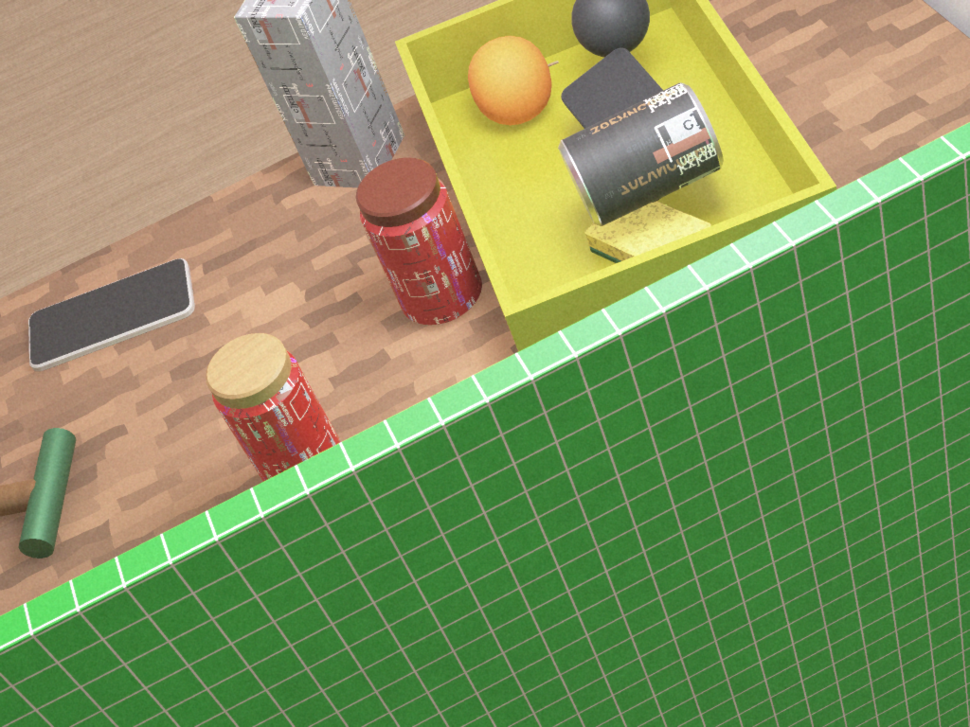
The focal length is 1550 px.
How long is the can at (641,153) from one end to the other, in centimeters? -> about 11.1 centimeters
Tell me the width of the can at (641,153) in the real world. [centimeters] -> about 7.2 centimeters
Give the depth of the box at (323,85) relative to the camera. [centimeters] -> about 130.6 centimeters
